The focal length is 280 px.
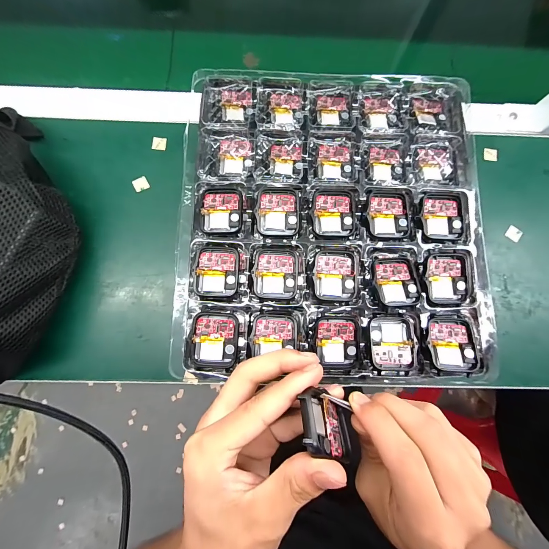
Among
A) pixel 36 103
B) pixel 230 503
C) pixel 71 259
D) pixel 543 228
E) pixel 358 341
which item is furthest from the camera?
pixel 36 103

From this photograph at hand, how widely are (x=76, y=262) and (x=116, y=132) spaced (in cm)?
16.0

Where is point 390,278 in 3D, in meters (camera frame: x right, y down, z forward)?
(0.098, 0.003, 0.236)

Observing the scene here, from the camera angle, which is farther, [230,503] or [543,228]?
[543,228]

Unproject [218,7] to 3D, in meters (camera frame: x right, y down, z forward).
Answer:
(-0.191, -0.910, 0.954)

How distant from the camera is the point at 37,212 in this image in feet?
0.83

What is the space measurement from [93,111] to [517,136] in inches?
24.77

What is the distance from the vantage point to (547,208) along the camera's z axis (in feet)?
1.08

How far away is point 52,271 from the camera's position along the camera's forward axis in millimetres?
269

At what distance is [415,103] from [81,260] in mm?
384

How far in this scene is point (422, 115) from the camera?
0.28 metres

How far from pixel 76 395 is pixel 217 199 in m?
1.01

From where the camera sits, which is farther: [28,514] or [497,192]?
[28,514]

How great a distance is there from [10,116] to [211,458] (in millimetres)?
378

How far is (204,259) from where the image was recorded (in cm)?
23.9

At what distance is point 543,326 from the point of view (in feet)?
1.00

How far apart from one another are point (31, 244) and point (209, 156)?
17.8cm

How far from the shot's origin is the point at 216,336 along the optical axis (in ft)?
0.74

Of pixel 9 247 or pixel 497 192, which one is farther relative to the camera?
pixel 497 192

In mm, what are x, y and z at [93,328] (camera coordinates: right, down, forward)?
(-192, 58, 297)

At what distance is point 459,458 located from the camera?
162 mm

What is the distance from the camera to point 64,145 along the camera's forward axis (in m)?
0.33

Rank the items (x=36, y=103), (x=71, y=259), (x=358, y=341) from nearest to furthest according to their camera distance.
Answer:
(x=358, y=341), (x=71, y=259), (x=36, y=103)
